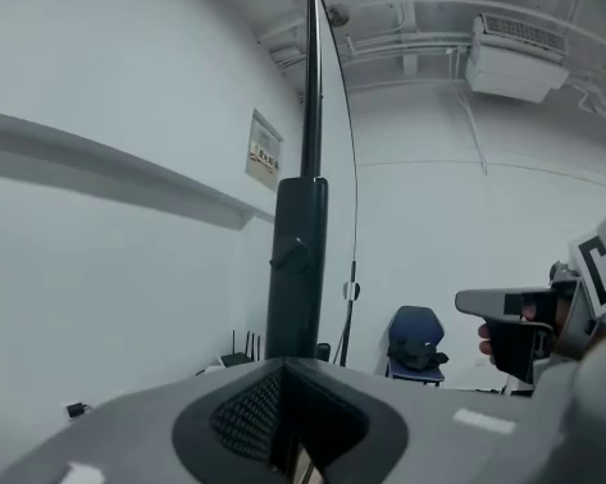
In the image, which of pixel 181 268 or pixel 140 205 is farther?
pixel 181 268

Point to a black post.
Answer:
(297, 260)

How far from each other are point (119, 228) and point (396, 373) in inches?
72.75

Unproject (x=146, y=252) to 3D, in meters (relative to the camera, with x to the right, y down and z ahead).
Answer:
(-0.701, 0.031, 0.716)

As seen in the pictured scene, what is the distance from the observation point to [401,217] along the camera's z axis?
1710 mm

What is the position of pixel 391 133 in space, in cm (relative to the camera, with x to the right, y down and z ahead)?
(91.9, -113.8, 184.3)

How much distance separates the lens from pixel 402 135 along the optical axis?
5.891 ft

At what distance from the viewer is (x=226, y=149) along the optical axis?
1.06 meters

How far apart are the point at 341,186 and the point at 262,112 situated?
98.2 cm

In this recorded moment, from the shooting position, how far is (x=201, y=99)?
0.86 metres

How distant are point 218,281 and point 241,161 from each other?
79.1 centimetres

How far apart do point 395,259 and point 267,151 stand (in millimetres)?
1445

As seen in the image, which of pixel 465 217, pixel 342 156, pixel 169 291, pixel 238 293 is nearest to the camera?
pixel 169 291

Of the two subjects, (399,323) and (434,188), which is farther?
(434,188)

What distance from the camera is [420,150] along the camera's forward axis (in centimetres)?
170.9

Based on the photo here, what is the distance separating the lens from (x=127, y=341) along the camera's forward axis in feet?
1.90

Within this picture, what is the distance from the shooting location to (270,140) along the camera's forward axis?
1.59 m

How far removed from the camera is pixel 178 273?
2.894 ft
